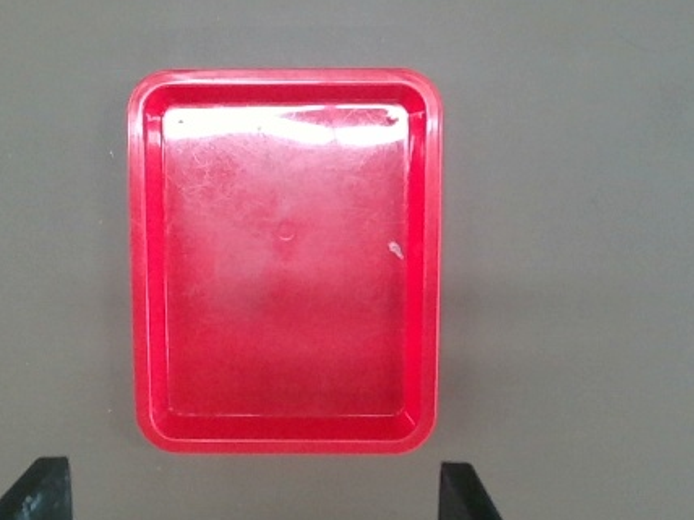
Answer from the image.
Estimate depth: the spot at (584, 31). 22.0 inches
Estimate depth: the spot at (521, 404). 23.4 inches
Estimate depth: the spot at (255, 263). 22.3 inches
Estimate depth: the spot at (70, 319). 22.2 inches
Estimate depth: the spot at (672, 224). 23.0 inches
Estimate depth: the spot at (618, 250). 23.0 inches
